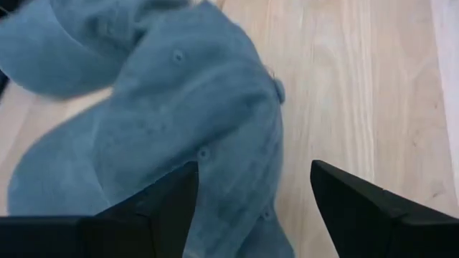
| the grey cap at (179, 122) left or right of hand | Left |
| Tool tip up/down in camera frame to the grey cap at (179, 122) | Up |
